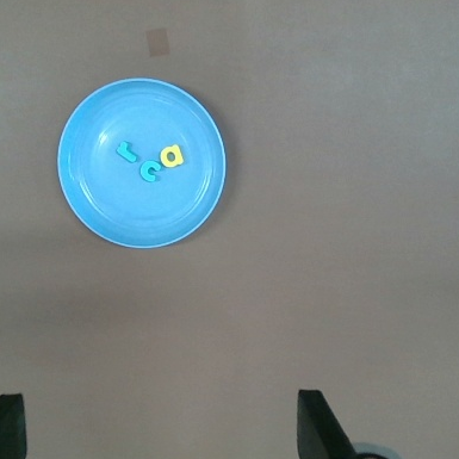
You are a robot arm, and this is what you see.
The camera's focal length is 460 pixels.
Measured at the fingertips, my distance to the bright blue round plate near [140, 157] is 42 centimetres.
